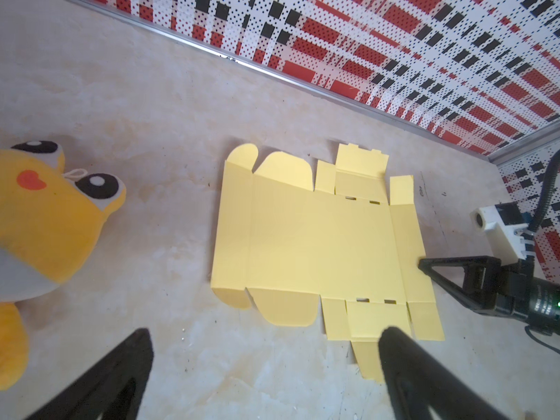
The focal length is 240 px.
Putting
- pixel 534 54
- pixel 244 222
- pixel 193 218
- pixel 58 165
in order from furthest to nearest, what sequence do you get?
1. pixel 534 54
2. pixel 244 222
3. pixel 193 218
4. pixel 58 165

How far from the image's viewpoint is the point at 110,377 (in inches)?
2.69

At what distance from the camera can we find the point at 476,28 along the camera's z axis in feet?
1.408

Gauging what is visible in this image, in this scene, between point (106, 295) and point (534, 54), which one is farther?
point (534, 54)

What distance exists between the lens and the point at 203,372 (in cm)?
22.2

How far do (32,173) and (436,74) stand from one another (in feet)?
2.160

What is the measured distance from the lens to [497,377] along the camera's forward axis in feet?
1.317

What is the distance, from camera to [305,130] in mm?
404

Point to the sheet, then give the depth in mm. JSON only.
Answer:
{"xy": [319, 247], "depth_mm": 333}

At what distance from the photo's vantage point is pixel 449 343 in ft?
1.245

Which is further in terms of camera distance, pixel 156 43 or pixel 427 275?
pixel 427 275

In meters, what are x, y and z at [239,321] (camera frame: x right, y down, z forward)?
(-0.044, 0.112, 0.253)

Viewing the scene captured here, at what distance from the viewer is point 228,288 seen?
259mm

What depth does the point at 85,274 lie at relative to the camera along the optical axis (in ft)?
0.676

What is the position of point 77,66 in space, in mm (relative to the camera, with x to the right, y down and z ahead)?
(-241, -160, 266)

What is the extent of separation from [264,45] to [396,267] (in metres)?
0.420

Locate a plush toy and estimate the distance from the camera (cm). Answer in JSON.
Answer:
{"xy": [9, 225], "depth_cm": 13.4}

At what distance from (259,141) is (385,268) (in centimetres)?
26.2

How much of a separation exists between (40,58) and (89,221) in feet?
0.732
